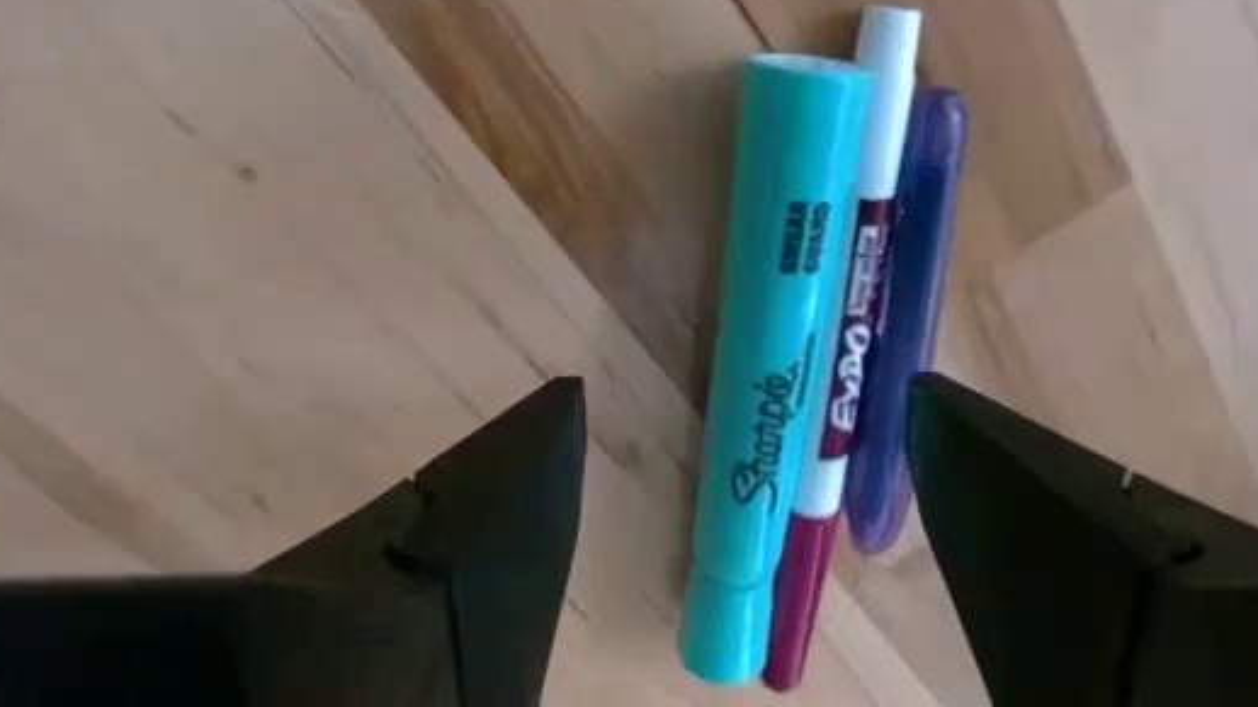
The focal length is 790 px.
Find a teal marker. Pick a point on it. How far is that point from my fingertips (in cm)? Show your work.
Where the fingertips would meet: pixel (757, 406), depth ≈ 10.9 cm
Teal marker: pixel (802, 91), depth ≈ 10.8 cm
Ahead = object depth − fingertip depth = 10.8 − 10.9 = -0.1 cm
Right of the fingertips ≈ 0.6 cm
Down from the fingertips ≈ -4.3 cm
Straight-line distance = √(ahead² + right² + down²) = √((-0.1)² + 0.6² + (-4.3)²) = 4.3 cm
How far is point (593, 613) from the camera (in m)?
0.161
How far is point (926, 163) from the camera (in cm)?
12.2
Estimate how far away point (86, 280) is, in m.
0.119
